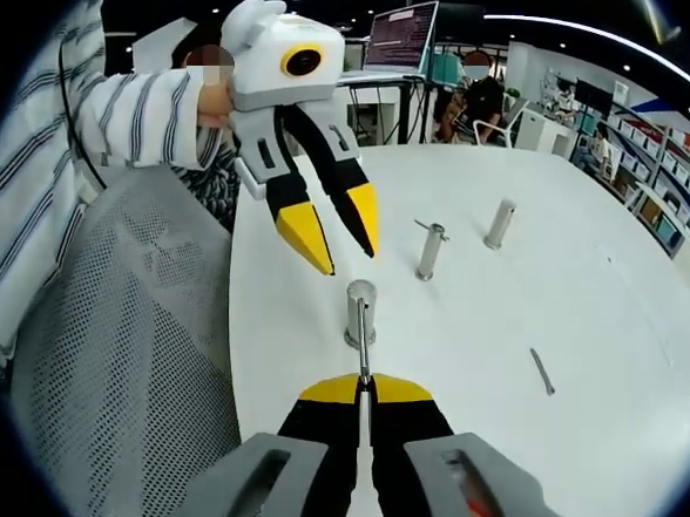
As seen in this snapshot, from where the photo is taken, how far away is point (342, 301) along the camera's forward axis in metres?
0.230

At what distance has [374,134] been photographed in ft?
7.208

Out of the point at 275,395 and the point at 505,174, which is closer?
the point at 275,395

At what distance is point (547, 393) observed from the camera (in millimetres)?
142

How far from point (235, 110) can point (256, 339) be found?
7.30 inches

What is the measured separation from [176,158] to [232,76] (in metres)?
0.121

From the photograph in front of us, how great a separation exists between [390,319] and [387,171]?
0.307 metres

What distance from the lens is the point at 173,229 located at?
22.8 cm

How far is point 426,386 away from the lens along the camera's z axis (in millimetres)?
167

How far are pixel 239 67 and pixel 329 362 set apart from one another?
0.222 m

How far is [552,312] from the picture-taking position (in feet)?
0.664

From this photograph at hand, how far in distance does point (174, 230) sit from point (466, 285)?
1.063ft

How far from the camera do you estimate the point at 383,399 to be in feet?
0.286

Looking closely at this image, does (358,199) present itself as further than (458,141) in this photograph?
No

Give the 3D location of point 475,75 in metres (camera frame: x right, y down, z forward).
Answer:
(1.069, -1.544, 1.436)

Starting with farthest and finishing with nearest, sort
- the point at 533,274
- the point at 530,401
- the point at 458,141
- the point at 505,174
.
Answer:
the point at 458,141 > the point at 505,174 > the point at 533,274 > the point at 530,401

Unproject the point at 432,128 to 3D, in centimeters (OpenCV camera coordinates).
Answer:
(83.6, -127.3, 207.4)

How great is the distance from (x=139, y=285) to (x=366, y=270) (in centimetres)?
22.9

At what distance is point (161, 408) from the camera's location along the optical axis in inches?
5.18

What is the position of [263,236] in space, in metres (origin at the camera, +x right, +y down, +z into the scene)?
(-0.104, -0.029, 0.306)

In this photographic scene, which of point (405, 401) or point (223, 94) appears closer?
point (405, 401)

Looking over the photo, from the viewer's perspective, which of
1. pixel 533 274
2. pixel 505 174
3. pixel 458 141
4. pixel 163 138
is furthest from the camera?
pixel 458 141

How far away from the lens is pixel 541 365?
163mm
